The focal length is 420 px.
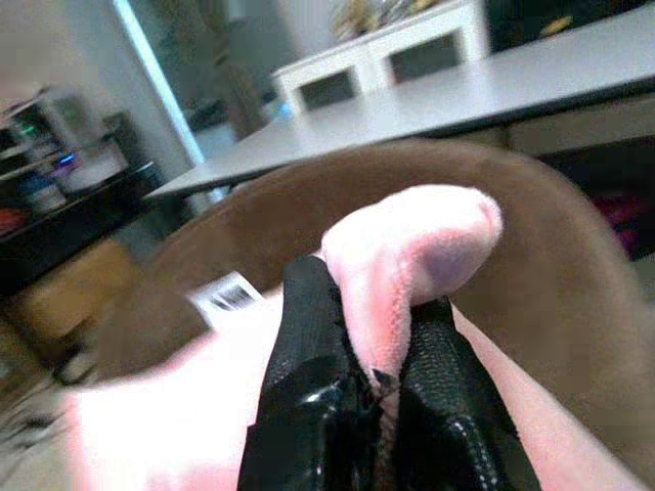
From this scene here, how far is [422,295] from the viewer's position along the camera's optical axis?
6.4cm

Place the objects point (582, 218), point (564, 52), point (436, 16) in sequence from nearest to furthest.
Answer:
point (582, 218)
point (564, 52)
point (436, 16)

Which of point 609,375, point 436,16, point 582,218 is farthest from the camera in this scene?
point 436,16

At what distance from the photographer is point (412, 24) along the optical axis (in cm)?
123.2

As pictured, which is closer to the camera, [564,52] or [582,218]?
[582,218]

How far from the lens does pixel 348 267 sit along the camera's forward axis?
0.068m

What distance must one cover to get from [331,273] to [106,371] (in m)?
0.786

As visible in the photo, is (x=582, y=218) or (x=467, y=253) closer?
(x=467, y=253)

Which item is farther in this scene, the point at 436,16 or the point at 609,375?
the point at 436,16

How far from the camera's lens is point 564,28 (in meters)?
1.092

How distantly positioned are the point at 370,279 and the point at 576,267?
41.7cm

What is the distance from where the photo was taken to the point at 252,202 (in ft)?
2.604

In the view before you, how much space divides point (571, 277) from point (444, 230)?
16.01 inches

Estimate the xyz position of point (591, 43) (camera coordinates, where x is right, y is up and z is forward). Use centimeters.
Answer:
(53.5, 40.1, 84.5)

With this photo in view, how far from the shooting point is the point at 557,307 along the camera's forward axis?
15.53 inches

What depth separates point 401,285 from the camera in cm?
6.1

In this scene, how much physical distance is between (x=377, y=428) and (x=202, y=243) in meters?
0.775

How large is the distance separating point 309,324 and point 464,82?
1018mm

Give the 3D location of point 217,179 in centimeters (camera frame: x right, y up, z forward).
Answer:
(-25.9, 14.8, 99.8)

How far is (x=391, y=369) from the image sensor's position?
60mm

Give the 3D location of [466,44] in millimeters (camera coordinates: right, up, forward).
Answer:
(401, 566, 1197)

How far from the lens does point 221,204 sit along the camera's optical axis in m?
0.831
